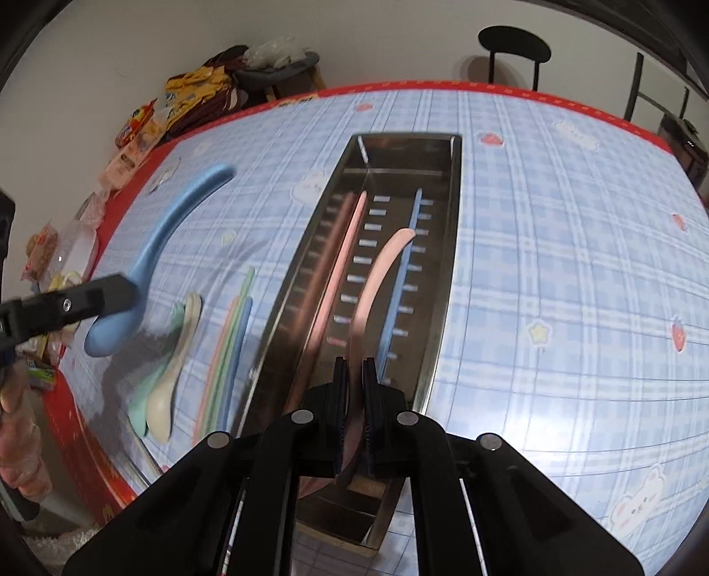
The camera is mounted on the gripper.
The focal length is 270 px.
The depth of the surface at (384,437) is 0.072 m.
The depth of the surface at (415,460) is 0.061 m.
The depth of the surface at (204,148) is 0.409 m.
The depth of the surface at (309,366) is 0.173 m.
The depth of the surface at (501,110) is 0.251 m.
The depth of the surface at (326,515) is 0.127 m.
